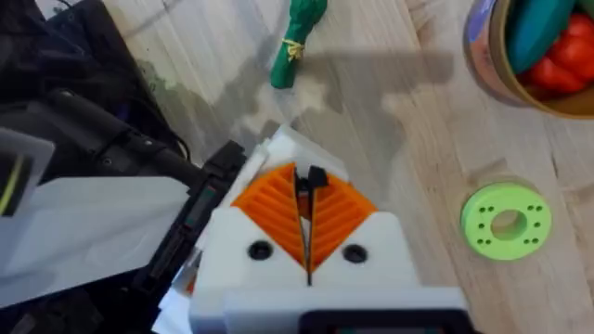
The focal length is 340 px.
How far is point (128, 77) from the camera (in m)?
0.366
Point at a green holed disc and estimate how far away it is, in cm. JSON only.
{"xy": [506, 221], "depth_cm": 38.5}
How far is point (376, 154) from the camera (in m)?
0.378
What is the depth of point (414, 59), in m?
0.348
